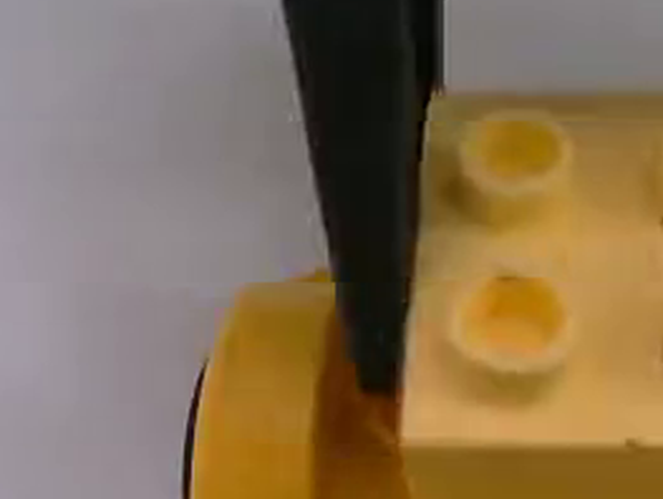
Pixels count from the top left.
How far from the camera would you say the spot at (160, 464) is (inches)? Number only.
4.9
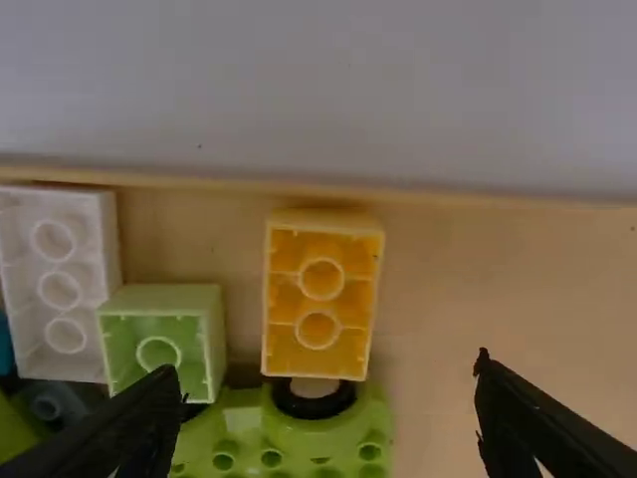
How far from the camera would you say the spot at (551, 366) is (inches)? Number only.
5.8
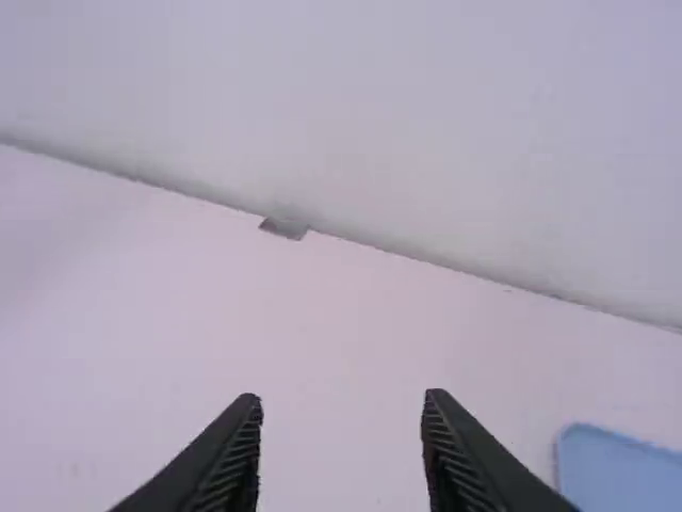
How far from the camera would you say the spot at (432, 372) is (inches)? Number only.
17.3
